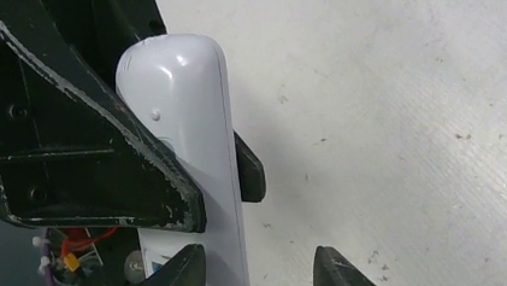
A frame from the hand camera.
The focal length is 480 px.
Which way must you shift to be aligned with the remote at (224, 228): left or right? Left
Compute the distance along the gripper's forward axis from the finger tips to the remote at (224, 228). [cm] 0.7 centimetres
